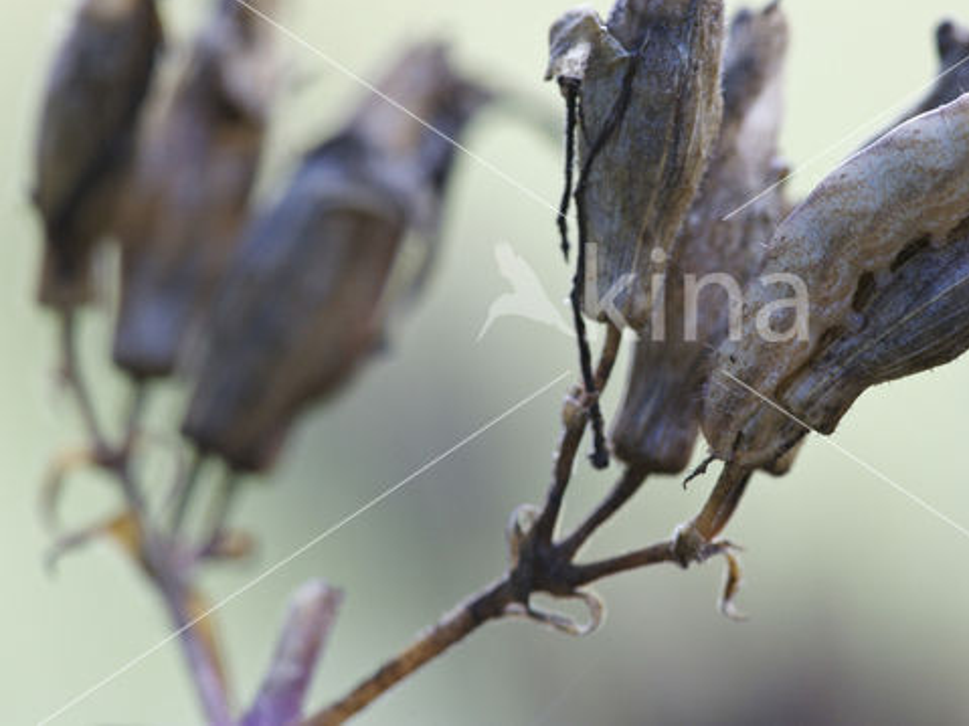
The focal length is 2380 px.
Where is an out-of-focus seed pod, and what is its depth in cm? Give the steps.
Position in the image: (709, 253)
Edges: (648, 468), (781, 11)
Apparent size = sqrt((781 - 648)^2 + (468 - 11)^2) = 476 px
Actual size ≈ 2.0 cm
Distance = focal length * actual size / apparent size = 2380 * 2.0 / 476 = 10.0 cm
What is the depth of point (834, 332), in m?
0.09
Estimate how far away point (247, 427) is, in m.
0.13
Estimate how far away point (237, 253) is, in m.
0.13
